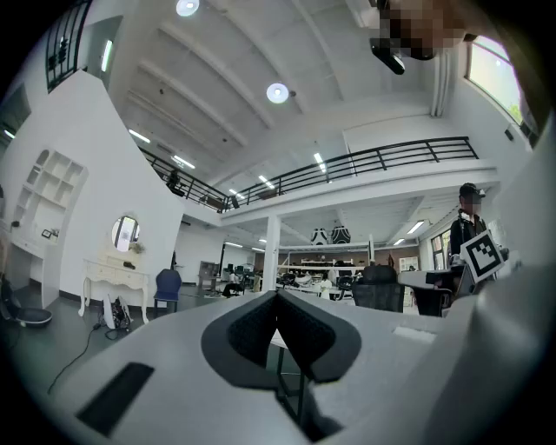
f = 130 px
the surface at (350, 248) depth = 2.44 metres
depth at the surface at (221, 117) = 4.22 metres
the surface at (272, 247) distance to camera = 2.94 metres
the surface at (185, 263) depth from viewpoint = 4.30 metres
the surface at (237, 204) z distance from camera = 4.89 metres
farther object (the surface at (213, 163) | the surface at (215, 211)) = the surface at (213, 163)
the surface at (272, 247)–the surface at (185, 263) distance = 3.77 metres
